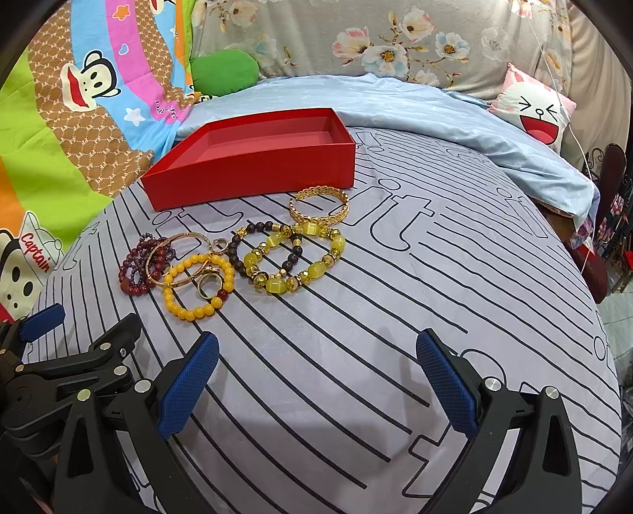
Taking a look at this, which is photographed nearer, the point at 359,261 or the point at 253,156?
the point at 359,261

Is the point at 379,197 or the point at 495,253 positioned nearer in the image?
the point at 495,253

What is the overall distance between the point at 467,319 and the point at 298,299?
11.5 cm

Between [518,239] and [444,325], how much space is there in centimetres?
15.3

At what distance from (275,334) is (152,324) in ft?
0.314

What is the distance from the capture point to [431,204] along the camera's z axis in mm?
230

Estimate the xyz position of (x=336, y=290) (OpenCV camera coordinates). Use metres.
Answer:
(0.013, 0.016, 0.163)

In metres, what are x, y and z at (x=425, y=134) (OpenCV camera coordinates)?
(0.215, -0.263, 0.403)

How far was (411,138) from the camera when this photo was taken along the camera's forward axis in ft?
1.261

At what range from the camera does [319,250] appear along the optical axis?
190 millimetres

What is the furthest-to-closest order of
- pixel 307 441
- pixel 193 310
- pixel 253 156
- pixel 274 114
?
1. pixel 274 114
2. pixel 253 156
3. pixel 193 310
4. pixel 307 441

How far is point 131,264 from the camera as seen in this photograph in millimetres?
175

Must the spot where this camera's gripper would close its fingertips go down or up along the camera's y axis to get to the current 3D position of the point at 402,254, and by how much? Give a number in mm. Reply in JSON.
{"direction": "up", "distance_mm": 45}

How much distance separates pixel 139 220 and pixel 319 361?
27.1 cm

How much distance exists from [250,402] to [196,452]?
44 millimetres

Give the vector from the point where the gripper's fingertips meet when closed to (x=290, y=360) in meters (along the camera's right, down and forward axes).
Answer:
(-0.016, 0.017, 0.001)

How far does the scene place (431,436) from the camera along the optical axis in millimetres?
93

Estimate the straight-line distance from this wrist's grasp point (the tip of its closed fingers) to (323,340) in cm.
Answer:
1.2

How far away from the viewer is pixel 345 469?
8.6cm

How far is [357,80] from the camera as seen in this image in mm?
813

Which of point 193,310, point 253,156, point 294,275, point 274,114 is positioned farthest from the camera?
point 274,114

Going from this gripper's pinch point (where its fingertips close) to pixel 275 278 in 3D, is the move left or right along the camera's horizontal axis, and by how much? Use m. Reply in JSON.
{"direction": "left", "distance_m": 0.030}

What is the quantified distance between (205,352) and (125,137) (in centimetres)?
55.7

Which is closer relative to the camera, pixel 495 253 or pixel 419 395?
pixel 419 395

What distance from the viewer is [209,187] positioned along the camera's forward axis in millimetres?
232

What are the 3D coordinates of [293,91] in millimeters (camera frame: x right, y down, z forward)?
(-78, -570, 647)

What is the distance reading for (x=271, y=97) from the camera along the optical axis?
0.571 m
